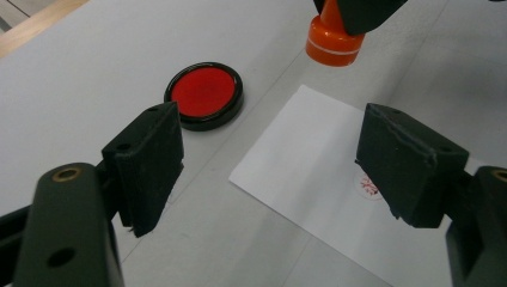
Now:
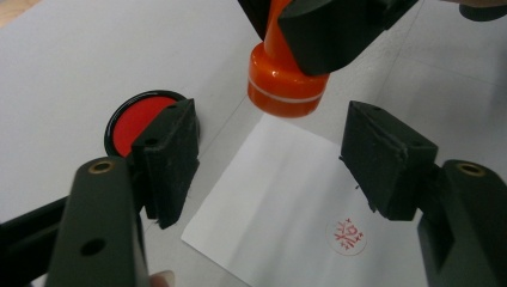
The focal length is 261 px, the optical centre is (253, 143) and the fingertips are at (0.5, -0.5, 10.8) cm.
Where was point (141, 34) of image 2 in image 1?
[195, 17]
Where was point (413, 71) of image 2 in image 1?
[437, 55]
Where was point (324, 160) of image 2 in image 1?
[346, 123]
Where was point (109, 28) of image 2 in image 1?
[165, 12]
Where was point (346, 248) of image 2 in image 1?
[370, 194]
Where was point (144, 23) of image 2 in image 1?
[197, 8]
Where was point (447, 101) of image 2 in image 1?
[468, 81]
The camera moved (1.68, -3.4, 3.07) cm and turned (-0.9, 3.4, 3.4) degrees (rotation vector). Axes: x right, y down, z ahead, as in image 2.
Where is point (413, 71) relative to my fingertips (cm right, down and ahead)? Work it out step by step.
Same point in image 1: (437, 55)
Lens distortion: small
Without the rotation = (437, 55) rotated by (0.9, -3.4, -3.4) degrees = (410, 44)
Disparity in y = 44 - 71 = -27 px
Pixels from centre = 44 - 143 = -99 px
Depth = (focal length * move down - pixels from centre * move ahead) / disparity = (261 * (-3.4) - (-99) * 3.07) / (-27) = (-887.4 - (-303.93)) / (-27) = -583.47 / (-27) = 21.6 cm
Right of the camera ~ 13.4 cm
Down from the camera ~ -6.1 cm
Offset = (right, down, depth) - fingertips = (13.4, -6.1, 21.6) - (0.5, -0.5, 10.8) = (12.9, -5.6, 10.8) cm
Between the fingers? no
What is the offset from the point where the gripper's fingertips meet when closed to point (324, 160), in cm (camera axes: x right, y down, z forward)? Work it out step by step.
Same point in image 1: (346, 123)
Lens distortion: small
Without the rotation = (346, 123) rotated by (0.9, -3.4, -3.4) degrees = (328, 114)
Disparity in y = 114 - 160 = -46 px
Pixels from centre = 114 - 143 = -29 px
Depth = (focal length * move down - pixels from centre * move ahead) / disparity = (261 * (-3.4) - (-29) * 3.07) / (-46) = (-887.4 - (-89.03)) / (-46) = -798.37 / (-46) = 17.4 cm
Right of the camera = (x - centre x) * depth / focal length = (324 - 253) * 17.4 / 261 = 4.7 cm
Down from the camera = (y - centre y) * depth / focal length = (160 - 143) * 17.4 / 261 = 1.1 cm
Offset = (right, down, depth) - fingertips = (4.7, 1.1, 17.4) - (0.5, -0.5, 10.8) = (4.2, 1.6, 6.6) cm
Between the fingers? no
